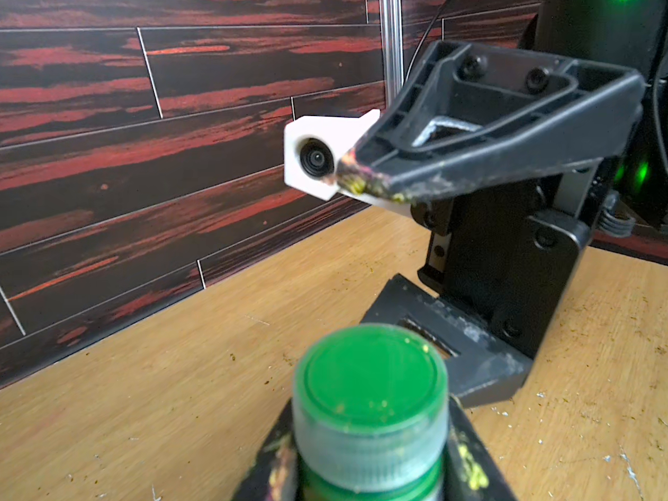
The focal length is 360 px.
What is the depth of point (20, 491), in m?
0.321
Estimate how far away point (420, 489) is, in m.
0.066
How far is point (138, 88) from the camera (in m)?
0.471
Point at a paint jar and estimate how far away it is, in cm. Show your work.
Pixel: (375, 379)
Edge pixels: (293, 423), (448, 423)
Apparent span = 448 - 293 = 155 px
True span ≈ 3.0 cm
Distance from the camera = focal length × true span / apparent span = 360 × 3.0 / 155 = 7.0 cm
